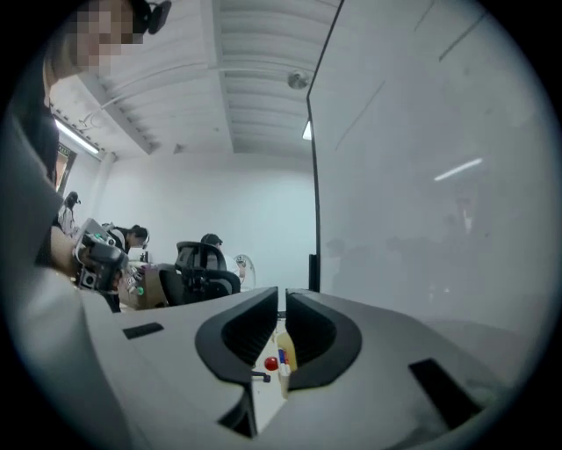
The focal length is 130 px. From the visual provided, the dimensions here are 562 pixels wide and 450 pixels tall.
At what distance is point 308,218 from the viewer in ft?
7.879

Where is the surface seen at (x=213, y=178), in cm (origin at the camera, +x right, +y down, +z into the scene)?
(-124.7, -80.6, 223.9)

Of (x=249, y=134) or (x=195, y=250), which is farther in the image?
(x=249, y=134)

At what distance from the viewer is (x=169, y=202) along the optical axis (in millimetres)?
2039

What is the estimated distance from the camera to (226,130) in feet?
6.044

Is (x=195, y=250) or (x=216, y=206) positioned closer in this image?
(x=195, y=250)

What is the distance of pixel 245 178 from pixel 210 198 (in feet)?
2.380

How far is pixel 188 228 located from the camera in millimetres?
2049

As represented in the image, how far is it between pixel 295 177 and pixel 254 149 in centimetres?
100.4

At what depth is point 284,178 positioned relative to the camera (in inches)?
96.51

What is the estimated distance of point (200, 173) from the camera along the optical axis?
2.210 metres

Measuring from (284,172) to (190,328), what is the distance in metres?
2.628

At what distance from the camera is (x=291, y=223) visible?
233.3cm

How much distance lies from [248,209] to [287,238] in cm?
85.1

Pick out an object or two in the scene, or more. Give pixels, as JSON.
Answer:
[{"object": "marker", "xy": [282, 359]}]

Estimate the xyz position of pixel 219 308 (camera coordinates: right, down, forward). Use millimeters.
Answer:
(-36, 50, 64)

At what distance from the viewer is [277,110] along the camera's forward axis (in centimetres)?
162.9
